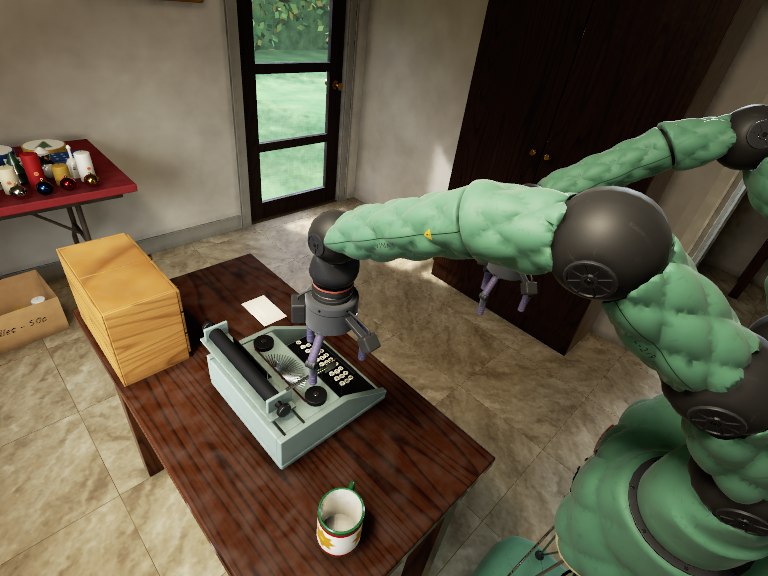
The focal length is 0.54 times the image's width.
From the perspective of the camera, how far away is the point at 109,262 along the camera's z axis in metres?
1.026

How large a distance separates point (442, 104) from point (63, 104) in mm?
2120

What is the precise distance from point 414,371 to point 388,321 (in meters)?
0.399

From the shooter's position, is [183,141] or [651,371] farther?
[183,141]

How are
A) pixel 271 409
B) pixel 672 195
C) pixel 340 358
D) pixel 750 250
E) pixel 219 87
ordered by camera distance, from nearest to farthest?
pixel 271 409
pixel 340 358
pixel 672 195
pixel 219 87
pixel 750 250

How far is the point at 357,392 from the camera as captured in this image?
1.042 m

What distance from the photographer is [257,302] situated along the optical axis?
4.287ft

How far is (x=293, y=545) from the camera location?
0.770 meters

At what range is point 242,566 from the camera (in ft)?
2.410

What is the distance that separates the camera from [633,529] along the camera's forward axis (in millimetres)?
632

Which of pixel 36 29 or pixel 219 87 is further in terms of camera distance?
pixel 219 87

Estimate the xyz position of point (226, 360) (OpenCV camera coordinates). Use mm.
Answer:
(-353, 162, 963)

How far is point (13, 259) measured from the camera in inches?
88.94

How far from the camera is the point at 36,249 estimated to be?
231.1cm

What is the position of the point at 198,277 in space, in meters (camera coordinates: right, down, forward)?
(-0.593, -0.034, 1.374)

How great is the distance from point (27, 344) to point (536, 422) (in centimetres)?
243.8

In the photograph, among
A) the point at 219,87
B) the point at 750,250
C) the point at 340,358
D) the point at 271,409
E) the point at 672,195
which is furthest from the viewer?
the point at 750,250

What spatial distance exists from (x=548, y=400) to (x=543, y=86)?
1.503 meters

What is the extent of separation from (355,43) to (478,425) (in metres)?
2.677

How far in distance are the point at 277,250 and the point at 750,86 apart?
2.613m

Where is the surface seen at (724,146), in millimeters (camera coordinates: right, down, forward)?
(533, -222, 673)

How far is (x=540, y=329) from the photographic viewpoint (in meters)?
2.479

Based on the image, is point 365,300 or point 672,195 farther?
point 365,300
